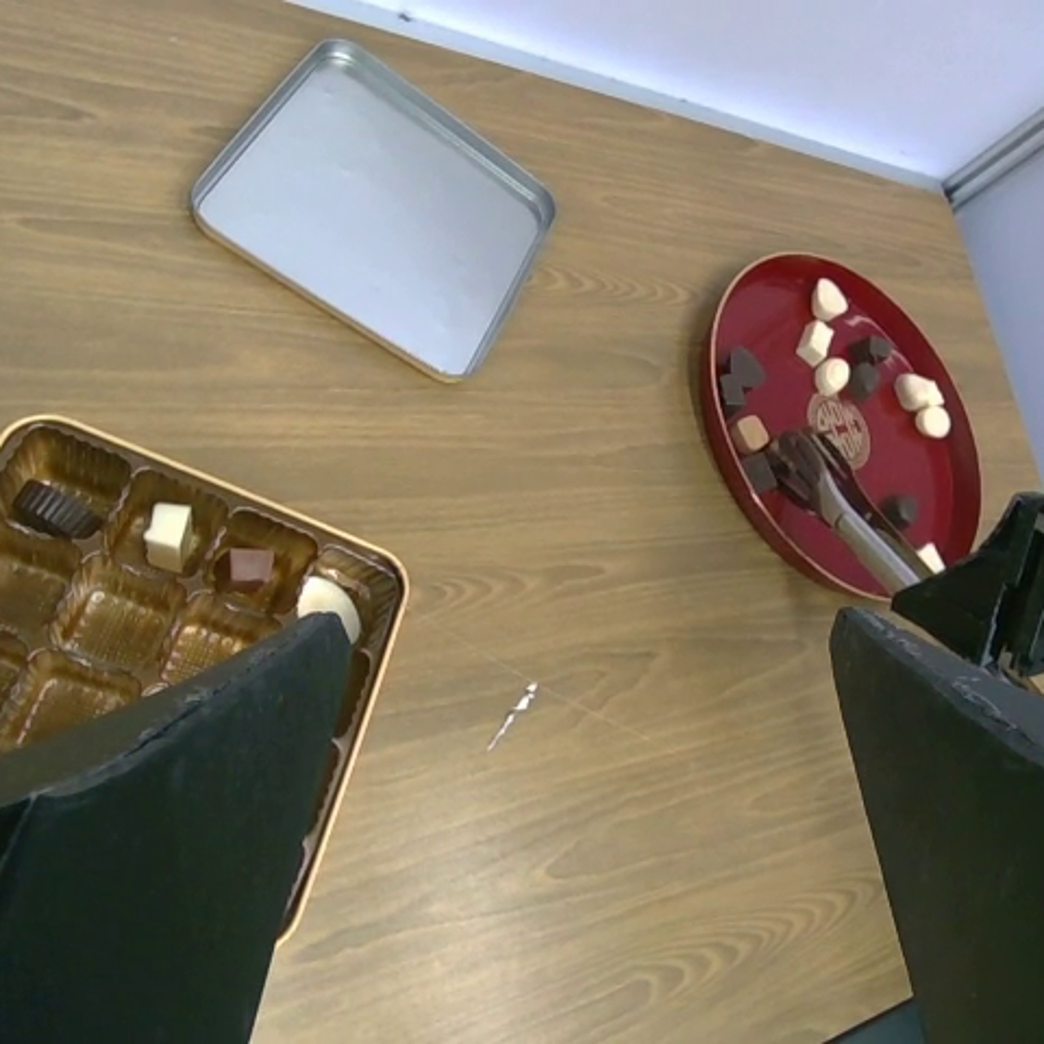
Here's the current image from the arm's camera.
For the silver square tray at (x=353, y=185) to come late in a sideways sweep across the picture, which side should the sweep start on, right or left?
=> right
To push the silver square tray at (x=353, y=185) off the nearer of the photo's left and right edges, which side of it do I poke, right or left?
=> right
